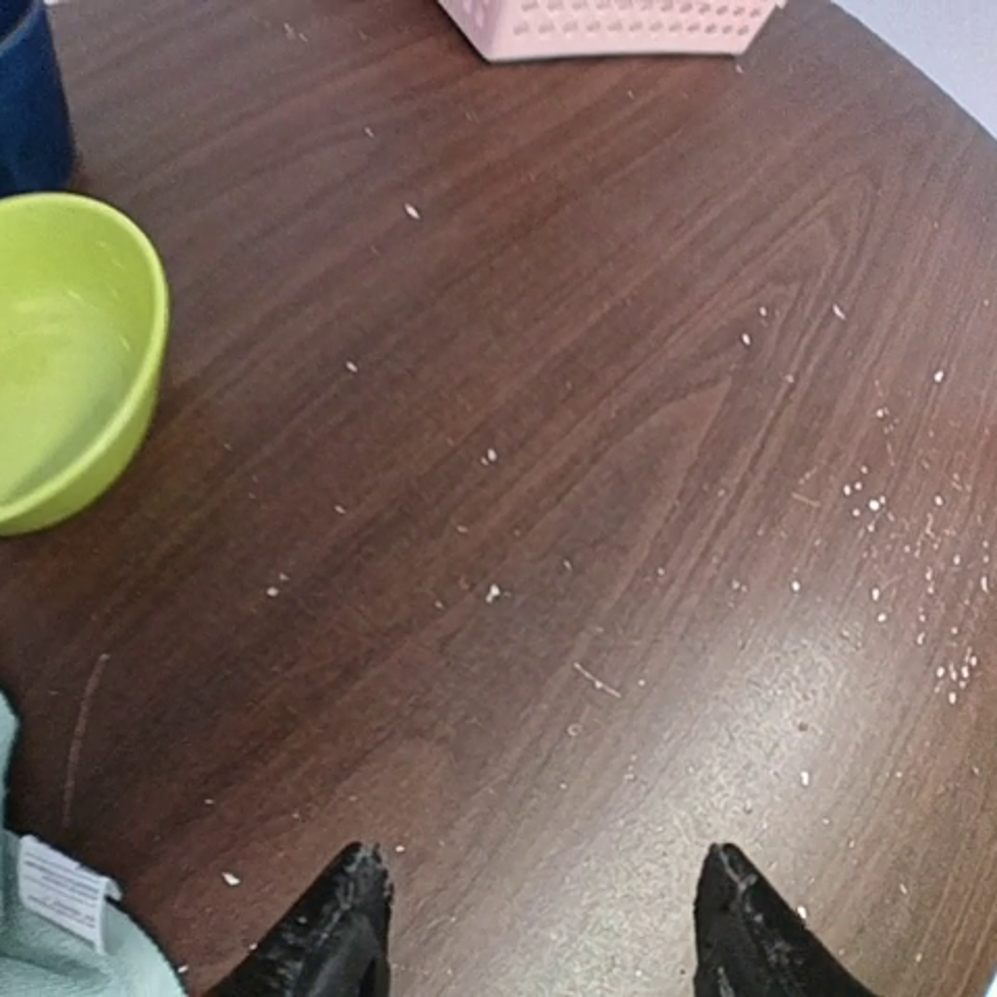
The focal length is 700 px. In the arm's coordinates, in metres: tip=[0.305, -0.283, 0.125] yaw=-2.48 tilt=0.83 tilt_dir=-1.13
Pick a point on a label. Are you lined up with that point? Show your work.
Label: pixel (61, 892)
Going straight down, the gripper lands at: (451, 831)
Error right in the picture ≈ -0.112 m
Error up in the picture ≈ -0.028 m
Picture right, in the arm's axes = (cos(yaw), sin(yaw)) = (cos(-2.48), sin(-2.48)) = (-0.789, -0.614)
Picture up, in the arm's axes = (-sin(yaw), cos(yaw)) = (0.614, -0.789)
Move = error right × picture right + error up × picture up = -0.112 × (-0.789, -0.614) + (-0.028) × (0.614, -0.789) = (0.071, 0.091) m
New position = tip + move = (0.305, -0.283) + (0.071, 0.091) = (0.376, -0.192) m
Distance to move = √(0.071² + 0.091²) = 0.115 m
Lined up (within 0.02 m)? 0.115 ≥ 0.02, so no
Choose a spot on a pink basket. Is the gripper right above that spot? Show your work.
Pink basket: pixel (507, 30)
Going straight down, the gripper lands at: (451, 831)
Error right in the picture ≈ 0.002 m
Error up in the picture ≈ 0.346 m
Picture right, in the arm's axes = (cos(yaw), sin(yaw)) = (cos(-2.48), sin(-2.48)) = (-0.789, -0.614)
Picture up, in the arm's axes = (-sin(yaw), cos(yaw)) = (0.614, -0.789)
Move = error right × picture right + error up × picture up = 0.002 × (-0.789, -0.614) + 0.346 × (0.614, -0.789) = (0.211, -0.274) m
New position = tip + move = (0.305, -0.283) + (0.211, -0.274) = (0.516, -0.557) m
Distance to move = √(0.211² + (-0.274)²) = 0.346 m
Lined up (within 0.02 m)? 0.346 ≥ 0.02, so no
